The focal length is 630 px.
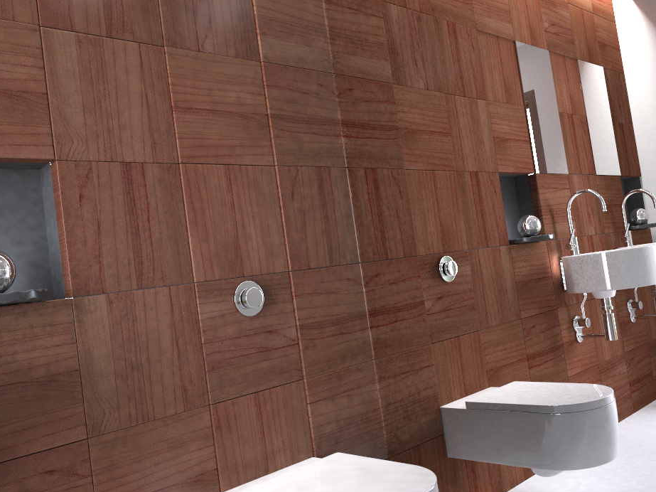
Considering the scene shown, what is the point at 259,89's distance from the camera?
1881 millimetres

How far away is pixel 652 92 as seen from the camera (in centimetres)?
137

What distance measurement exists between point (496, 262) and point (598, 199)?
1.06ft

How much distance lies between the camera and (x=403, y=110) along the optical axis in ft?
6.19

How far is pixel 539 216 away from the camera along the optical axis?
5.19ft

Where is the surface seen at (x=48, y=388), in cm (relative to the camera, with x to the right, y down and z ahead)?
(-61, 31, 138)

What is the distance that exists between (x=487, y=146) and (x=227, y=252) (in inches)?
29.9

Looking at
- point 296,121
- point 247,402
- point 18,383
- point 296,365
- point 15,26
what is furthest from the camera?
point 296,121

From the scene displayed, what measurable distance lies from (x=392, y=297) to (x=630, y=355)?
0.73m

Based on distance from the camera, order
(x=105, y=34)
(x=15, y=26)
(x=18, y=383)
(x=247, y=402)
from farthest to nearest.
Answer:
(x=247, y=402)
(x=105, y=34)
(x=15, y=26)
(x=18, y=383)

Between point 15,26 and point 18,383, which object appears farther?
point 15,26

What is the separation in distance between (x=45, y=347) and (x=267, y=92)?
95 cm

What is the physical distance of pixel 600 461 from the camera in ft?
4.95

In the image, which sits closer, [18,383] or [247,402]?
[18,383]

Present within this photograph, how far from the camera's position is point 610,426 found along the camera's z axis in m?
1.48

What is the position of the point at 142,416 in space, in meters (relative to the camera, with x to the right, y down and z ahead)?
(-0.44, 0.41, 1.51)

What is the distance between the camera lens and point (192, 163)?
169 cm

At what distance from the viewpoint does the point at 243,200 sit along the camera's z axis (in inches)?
70.4

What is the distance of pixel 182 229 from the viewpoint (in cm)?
165

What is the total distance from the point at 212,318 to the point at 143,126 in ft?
1.73

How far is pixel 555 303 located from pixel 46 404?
47.6 inches

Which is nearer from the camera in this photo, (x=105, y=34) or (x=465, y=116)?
(x=105, y=34)

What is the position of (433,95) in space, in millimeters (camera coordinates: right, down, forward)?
(302, -431, 1801)
